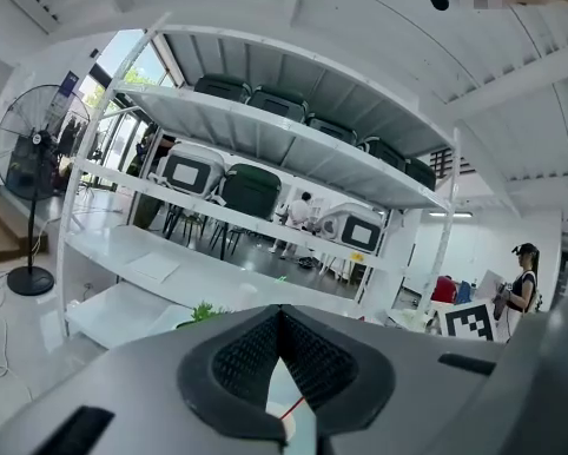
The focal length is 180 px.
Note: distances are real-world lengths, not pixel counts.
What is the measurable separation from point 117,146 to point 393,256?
6.56 m

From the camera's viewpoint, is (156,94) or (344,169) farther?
(344,169)

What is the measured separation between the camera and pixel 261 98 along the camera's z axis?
0.72 metres

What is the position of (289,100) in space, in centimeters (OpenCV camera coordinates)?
(3.0, -61.5, 74.3)

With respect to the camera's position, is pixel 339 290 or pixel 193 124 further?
pixel 339 290

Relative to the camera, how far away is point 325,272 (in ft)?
12.09

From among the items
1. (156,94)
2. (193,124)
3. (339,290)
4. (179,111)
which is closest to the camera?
(156,94)

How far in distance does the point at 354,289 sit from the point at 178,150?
11.577 ft

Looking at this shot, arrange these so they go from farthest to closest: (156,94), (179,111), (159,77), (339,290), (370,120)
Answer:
1. (159,77)
2. (339,290)
3. (370,120)
4. (179,111)
5. (156,94)

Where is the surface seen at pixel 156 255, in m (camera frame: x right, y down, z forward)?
(-0.692, 0.160, 0.837)

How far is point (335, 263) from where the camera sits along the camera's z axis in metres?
3.58

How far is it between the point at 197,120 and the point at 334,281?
11.493 ft

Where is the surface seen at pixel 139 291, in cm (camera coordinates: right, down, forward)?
(-62.5, 29.1, 62.7)

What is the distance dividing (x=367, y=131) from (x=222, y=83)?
40.32 inches

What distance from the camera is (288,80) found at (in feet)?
2.87

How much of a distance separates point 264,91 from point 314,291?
1327 mm

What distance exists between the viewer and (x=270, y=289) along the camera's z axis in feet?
3.48

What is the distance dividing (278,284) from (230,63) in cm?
147.2

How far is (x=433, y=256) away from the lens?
12.479 feet

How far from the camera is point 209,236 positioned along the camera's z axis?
3.25m

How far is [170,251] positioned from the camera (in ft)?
3.20

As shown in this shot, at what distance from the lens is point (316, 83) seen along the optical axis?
827mm

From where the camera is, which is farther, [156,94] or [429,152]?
[429,152]
